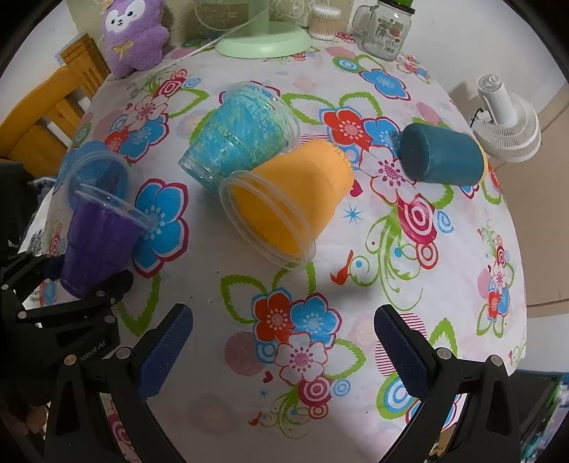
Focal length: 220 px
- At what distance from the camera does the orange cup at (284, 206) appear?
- 10.8 cm
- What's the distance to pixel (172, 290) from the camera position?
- 16.4 cm
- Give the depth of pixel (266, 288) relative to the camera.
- 16.8 cm
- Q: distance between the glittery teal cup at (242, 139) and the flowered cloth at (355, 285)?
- 14.1 cm
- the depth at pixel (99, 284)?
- 11.1 cm
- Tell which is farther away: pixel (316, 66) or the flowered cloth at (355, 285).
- Pixel (316, 66)
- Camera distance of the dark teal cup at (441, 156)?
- 15.8 cm
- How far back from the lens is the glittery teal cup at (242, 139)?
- 13.7 cm
